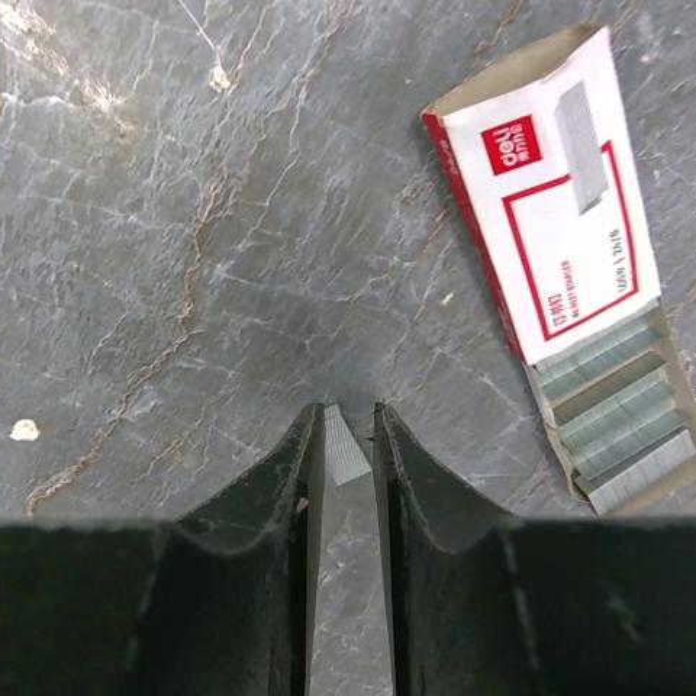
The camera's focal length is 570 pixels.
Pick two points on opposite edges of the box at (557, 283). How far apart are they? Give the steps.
Physical span ≈ 3.9 cm
Edges: (497, 307), (651, 248)
Span in pixels = √((651 − 497)² + (307 − 248)²) = 165 px
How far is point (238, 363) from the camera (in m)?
0.145
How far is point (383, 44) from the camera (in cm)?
11.7
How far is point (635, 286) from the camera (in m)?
0.141
